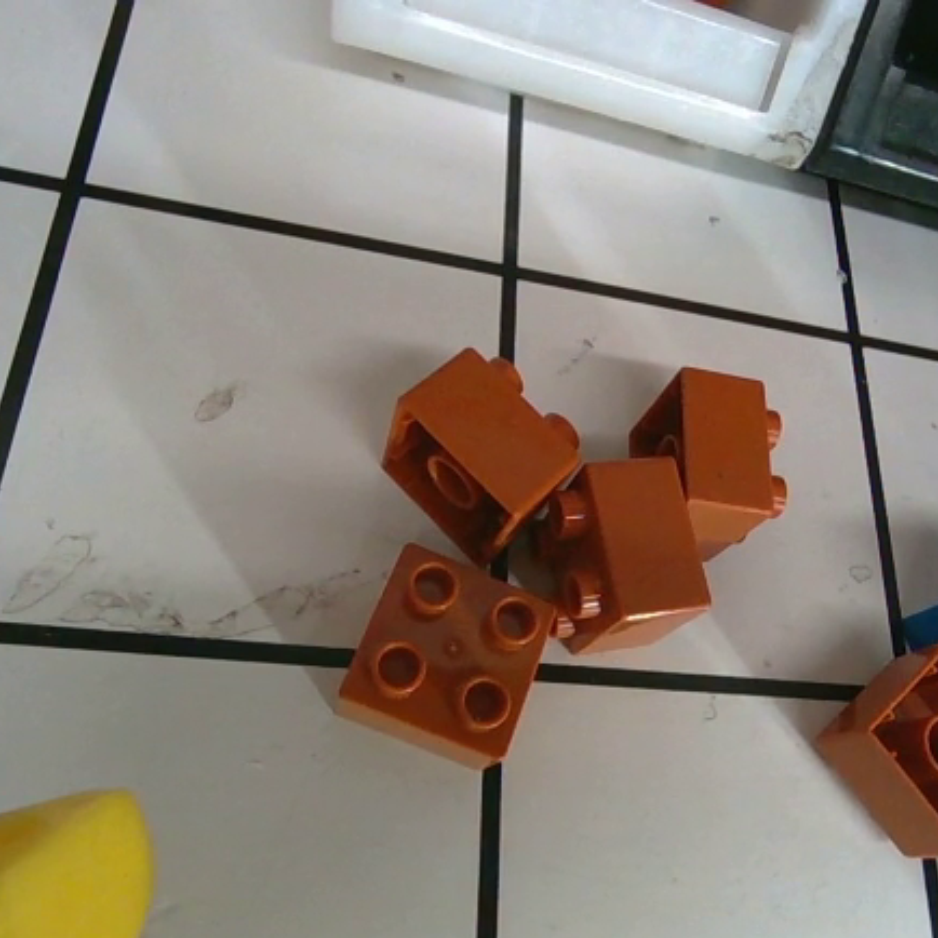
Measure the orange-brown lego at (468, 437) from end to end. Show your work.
True span ≈ 3.2 cm
Edges: (418, 387), (537, 506)
Span in the image = sqrt((537 - 418)^2 + (506 - 387)^2) = 168 px
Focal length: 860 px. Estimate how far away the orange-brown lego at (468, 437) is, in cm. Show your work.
Depth = focal length * true span / span in the image = 860 * 3.2 / 168 = 16.4 cm
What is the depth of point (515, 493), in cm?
15.7
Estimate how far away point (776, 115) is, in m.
0.210
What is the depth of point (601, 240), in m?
0.226
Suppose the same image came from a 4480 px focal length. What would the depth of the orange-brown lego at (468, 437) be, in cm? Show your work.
Depth = focal length * true span / span in the image = 4480 * 3.2 / 168 = 85.3 cm
